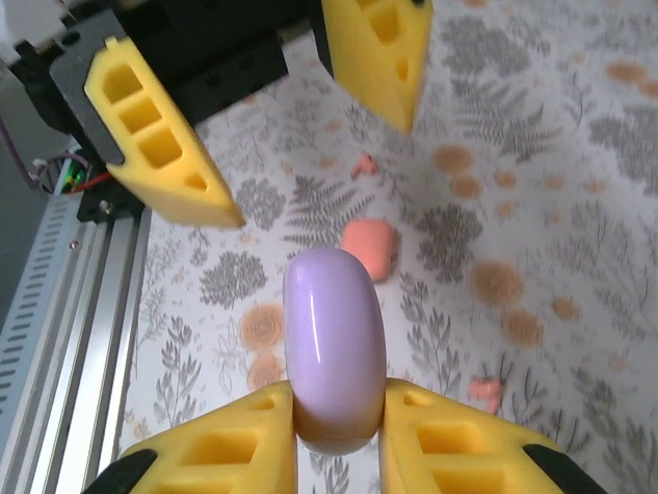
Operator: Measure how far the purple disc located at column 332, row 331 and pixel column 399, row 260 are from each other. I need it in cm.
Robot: 28.3 centimetres
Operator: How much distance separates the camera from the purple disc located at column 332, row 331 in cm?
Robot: 8.0 centimetres
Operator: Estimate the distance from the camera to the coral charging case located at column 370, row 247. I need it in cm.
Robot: 34.4 centimetres
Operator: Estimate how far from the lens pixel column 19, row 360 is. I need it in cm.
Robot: 35.4 centimetres
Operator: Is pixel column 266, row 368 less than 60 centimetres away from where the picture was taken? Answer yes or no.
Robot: Yes
